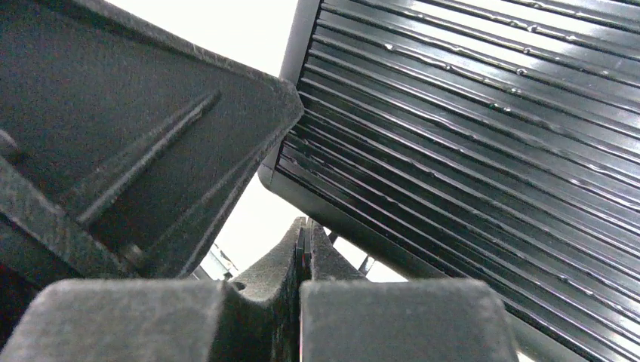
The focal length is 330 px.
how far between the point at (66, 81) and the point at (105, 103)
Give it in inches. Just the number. 0.3
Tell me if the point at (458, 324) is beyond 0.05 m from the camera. no
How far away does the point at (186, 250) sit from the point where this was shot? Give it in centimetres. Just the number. 8.4
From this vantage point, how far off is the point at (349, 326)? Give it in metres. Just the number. 0.031
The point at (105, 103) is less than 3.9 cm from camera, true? no
